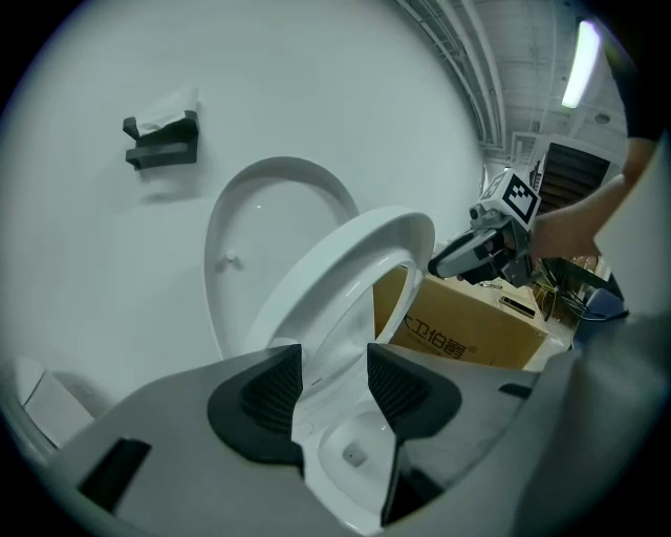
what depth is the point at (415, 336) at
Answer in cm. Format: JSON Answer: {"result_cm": 69.2}
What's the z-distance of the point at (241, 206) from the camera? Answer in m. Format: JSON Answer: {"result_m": 0.235}
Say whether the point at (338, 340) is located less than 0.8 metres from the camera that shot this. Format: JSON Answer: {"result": true}
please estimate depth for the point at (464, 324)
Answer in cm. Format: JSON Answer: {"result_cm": 50.3}
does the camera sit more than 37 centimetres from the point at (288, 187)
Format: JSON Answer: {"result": false}
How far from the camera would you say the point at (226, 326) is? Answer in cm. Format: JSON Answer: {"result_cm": 24.1}
